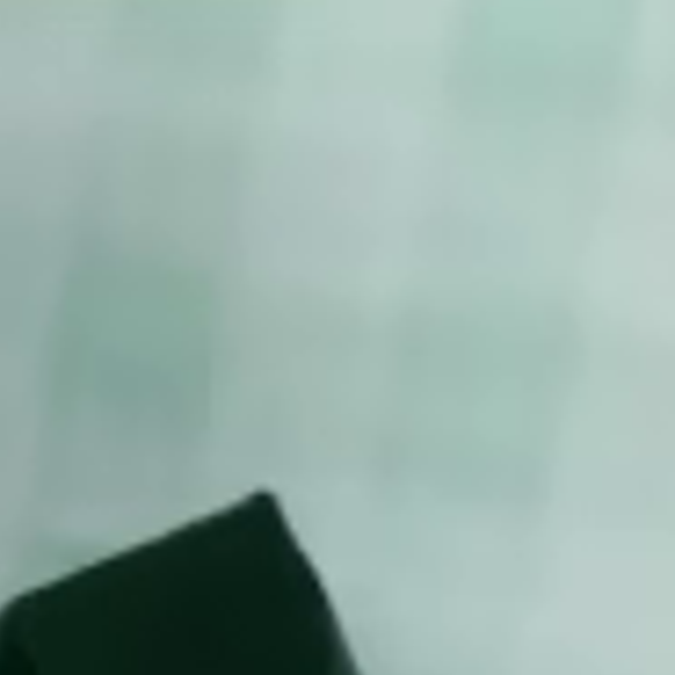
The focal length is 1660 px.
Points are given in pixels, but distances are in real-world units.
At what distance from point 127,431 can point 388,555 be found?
0.229 ft

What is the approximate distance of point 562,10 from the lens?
0.405m

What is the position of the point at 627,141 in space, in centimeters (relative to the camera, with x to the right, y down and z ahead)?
(6.5, -4.4, 40.0)

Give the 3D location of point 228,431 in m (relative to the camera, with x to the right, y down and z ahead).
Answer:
(-0.026, 0.023, 0.401)

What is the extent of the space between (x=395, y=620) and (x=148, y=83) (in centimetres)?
14.4

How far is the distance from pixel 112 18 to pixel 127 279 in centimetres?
6.6

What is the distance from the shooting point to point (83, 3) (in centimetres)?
41.9

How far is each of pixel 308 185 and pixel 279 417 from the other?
0.056 m

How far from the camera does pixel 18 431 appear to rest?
0.407 m

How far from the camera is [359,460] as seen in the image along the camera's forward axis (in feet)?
1.301

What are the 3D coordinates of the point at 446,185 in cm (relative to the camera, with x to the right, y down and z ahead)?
(2.5, -3.6, 40.3)

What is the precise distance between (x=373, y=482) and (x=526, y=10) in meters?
0.116

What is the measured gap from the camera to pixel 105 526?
40.1cm

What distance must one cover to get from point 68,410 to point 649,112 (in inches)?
6.00

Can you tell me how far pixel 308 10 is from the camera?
412 millimetres

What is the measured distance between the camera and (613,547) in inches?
15.27

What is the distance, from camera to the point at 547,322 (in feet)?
1.300

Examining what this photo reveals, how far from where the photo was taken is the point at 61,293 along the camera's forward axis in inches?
16.12
